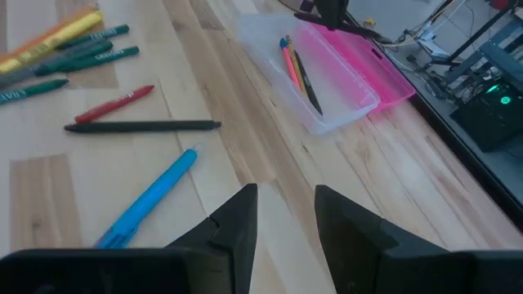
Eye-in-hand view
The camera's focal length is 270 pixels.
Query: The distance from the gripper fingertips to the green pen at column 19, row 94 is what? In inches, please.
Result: 10.6 in
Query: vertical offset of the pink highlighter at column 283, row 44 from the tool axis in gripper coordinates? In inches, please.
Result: up by 2.5 in
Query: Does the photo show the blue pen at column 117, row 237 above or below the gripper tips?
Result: below
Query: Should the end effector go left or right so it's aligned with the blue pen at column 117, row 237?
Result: left
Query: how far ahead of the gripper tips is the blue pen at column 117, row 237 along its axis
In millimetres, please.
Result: 62 mm
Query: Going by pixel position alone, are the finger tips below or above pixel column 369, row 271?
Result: above
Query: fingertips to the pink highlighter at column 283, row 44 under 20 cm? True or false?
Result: false
